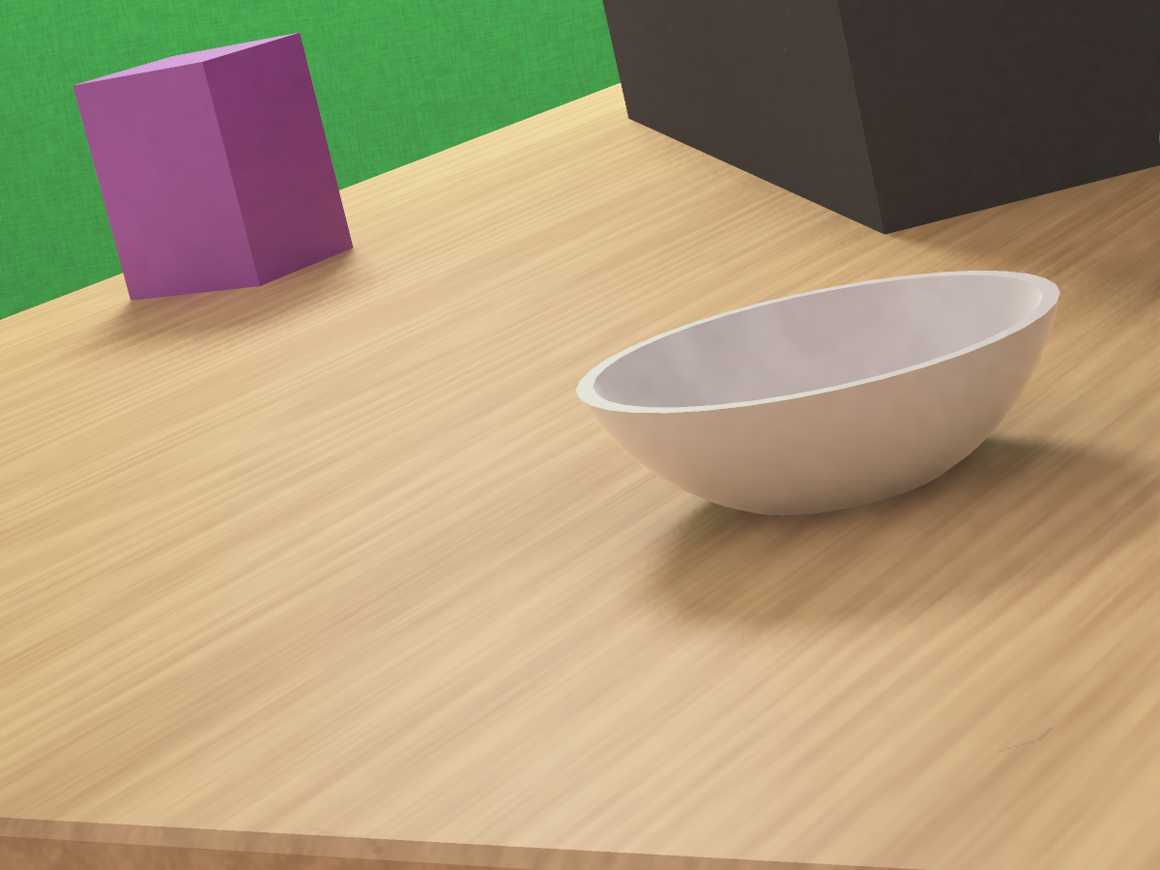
> How far away from the viewer does the bowl at (832, 424) sit? Report lengths in mm.
approx. 417 millimeters
> How far away from the viewer does the spot at pixel (336, 36) sit? Report lengths in mm.
approx. 3109 millimeters
> How far away from the viewer does the spot at pixel (681, 40) sit? Report lengths in mm.
approx. 906 millimeters
